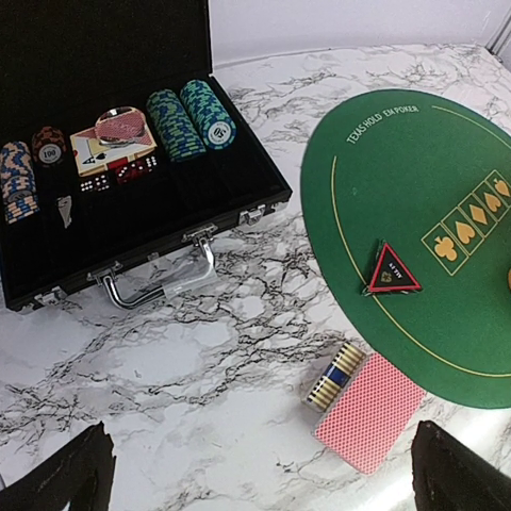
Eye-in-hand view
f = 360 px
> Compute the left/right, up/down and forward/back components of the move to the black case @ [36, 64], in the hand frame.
9.3 inches to the left, 6.1 inches up and 11.3 inches forward.
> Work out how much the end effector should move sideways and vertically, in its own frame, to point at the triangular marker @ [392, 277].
5.3 inches to the right and 2.8 inches down.
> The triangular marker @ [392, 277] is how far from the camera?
Around 13.7 inches.
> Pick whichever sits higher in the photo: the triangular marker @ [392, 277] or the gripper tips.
The triangular marker @ [392, 277].
